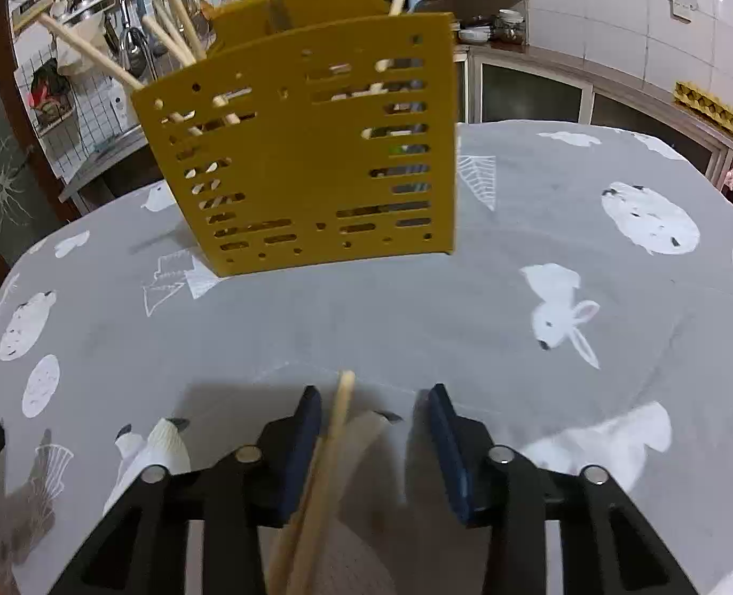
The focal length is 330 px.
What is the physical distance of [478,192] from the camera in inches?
8.54

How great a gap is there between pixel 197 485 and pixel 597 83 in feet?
4.079

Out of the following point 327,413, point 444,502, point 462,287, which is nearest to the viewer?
point 444,502

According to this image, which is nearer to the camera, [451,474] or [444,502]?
[451,474]

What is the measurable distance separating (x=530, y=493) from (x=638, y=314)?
0.137m

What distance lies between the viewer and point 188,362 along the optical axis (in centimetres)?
15.4

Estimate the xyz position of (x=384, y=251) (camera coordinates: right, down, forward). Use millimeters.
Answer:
(10, -26, 185)

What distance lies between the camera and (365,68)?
112 millimetres

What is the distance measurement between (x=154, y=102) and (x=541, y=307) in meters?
0.214

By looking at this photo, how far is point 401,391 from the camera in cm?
13.1

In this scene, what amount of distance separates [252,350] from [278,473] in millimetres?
90

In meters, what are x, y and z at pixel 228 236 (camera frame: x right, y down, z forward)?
(-0.079, -0.035, 0.175)

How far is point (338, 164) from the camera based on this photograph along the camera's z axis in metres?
0.146

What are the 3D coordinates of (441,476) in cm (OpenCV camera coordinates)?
(2.7, 6.5, 10.5)

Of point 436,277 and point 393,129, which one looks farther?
point 436,277

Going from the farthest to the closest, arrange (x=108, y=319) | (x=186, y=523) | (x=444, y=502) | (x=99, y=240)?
(x=99, y=240)
(x=108, y=319)
(x=444, y=502)
(x=186, y=523)

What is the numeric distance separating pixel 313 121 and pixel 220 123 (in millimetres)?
45

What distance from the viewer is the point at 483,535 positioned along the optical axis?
87 mm

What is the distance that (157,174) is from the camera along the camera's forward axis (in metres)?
0.793

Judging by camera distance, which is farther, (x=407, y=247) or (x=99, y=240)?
(x=99, y=240)

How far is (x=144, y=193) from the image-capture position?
1.004 ft

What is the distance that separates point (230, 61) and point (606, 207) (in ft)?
0.837

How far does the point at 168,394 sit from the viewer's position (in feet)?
0.465
